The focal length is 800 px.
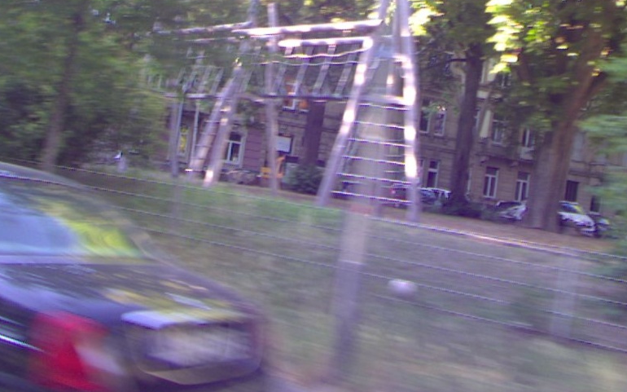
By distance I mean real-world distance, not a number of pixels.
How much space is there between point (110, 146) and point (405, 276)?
6.07 m

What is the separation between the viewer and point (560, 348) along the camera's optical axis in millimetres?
7275

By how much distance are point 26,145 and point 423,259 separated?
6.15m

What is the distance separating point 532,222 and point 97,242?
2139cm

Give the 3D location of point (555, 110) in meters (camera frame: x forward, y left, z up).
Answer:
(22.99, -7.01, 2.39)

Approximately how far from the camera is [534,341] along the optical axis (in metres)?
7.59

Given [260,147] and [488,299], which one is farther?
[260,147]

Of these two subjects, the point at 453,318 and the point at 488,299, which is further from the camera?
the point at 488,299

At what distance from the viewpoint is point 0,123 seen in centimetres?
1259

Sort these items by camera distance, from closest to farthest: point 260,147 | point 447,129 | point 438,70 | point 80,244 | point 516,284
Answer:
point 80,244 → point 516,284 → point 438,70 → point 260,147 → point 447,129

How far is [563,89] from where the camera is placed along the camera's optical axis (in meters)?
22.9

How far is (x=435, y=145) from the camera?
56.3m

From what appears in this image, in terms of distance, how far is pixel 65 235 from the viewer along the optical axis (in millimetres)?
3591

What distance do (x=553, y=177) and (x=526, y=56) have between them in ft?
11.5

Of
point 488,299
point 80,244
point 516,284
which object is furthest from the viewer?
point 516,284

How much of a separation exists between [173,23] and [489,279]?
4153mm

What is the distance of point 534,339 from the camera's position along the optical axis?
7.62 meters

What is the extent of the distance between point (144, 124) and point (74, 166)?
1286 mm

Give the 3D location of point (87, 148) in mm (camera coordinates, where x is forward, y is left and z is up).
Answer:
(12746, 3555, 723)

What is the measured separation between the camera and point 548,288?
30.2ft

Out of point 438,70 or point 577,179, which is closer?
point 438,70

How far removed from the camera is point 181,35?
334 inches

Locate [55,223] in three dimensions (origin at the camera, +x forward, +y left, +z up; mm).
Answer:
(3584, 1137, -117)
